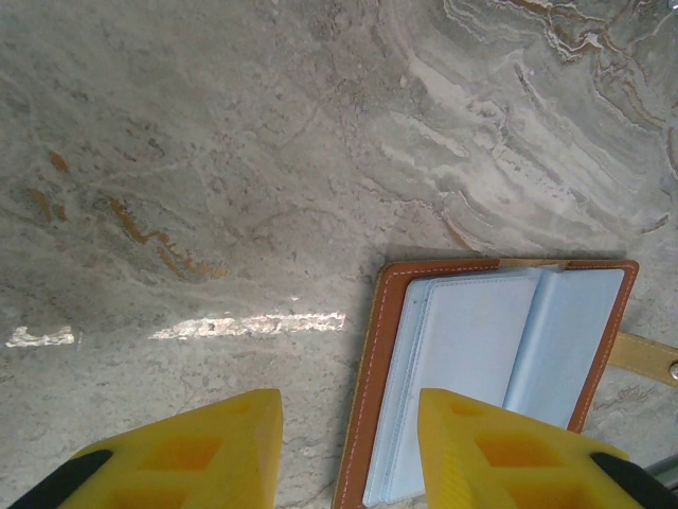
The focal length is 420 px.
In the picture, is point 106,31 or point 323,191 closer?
point 106,31

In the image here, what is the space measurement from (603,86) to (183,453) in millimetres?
186

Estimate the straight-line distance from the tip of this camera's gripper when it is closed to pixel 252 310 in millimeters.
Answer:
43

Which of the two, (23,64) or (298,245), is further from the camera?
(298,245)

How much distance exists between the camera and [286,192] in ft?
0.371

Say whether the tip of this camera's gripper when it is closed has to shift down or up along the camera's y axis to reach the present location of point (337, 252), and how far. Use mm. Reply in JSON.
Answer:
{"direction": "up", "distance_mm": 36}

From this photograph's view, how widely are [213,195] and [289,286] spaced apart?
0.035 metres

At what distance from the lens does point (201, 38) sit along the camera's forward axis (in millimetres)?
92

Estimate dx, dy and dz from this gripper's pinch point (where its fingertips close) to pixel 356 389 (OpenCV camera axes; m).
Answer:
(0.003, 0.011, 0.048)

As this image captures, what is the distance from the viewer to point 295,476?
0.150 metres

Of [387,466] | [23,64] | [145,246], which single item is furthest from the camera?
[387,466]

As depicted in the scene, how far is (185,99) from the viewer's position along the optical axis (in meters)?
0.094

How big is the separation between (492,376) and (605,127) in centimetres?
11.2

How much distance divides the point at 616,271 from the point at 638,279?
4.7 cm

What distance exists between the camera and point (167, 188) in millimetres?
99

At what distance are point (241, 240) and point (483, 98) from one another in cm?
9.0

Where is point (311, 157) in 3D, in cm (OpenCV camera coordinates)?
(-0.9, -2.7, 11.3)

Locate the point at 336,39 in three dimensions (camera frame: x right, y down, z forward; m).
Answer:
(-0.002, -0.055, 0.106)

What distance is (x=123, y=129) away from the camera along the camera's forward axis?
0.090 meters

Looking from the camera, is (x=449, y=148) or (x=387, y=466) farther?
(x=387, y=466)

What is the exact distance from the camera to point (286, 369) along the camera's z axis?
13.3 cm

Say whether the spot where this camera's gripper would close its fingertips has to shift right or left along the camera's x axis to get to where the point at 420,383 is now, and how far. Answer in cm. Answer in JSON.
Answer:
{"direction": "right", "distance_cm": 2.6}

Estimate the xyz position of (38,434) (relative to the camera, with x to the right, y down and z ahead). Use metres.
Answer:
(-0.077, 0.045, 0.103)

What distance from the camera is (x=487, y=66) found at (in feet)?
0.430

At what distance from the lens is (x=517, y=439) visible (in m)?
0.070

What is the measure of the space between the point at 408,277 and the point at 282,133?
0.060m

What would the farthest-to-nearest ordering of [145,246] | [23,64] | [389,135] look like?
[389,135], [145,246], [23,64]
